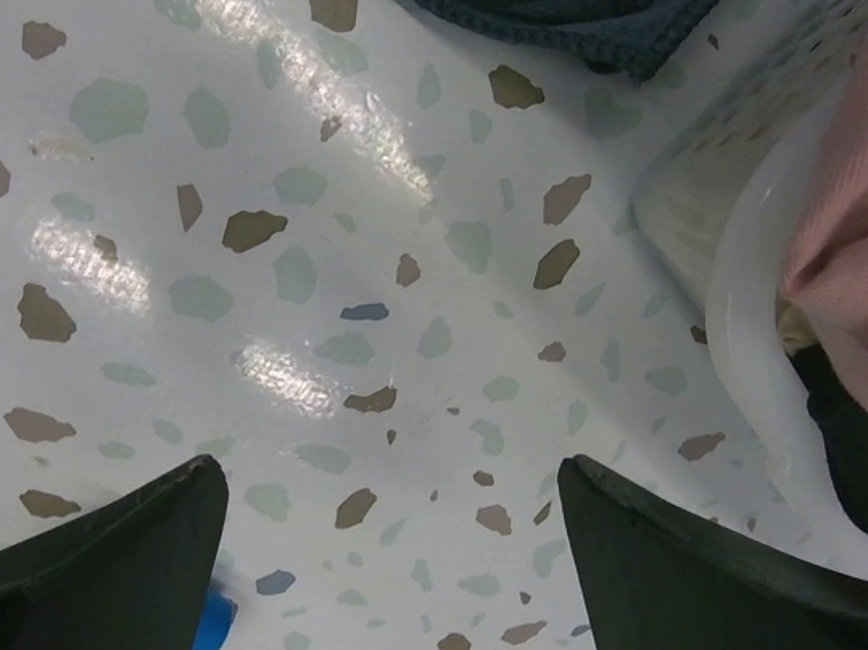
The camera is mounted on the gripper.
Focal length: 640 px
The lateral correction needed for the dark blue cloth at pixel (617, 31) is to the right.
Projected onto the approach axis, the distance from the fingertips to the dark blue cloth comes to 8.7 cm.
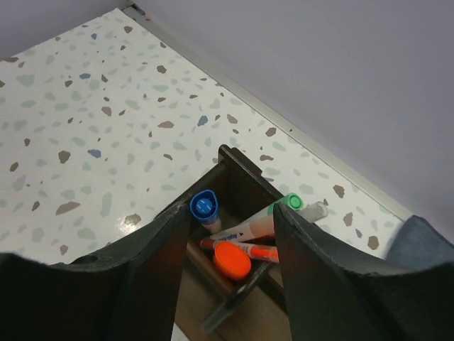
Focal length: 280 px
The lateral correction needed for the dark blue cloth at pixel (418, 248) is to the right.
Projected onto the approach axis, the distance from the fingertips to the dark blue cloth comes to 6.8 cm.
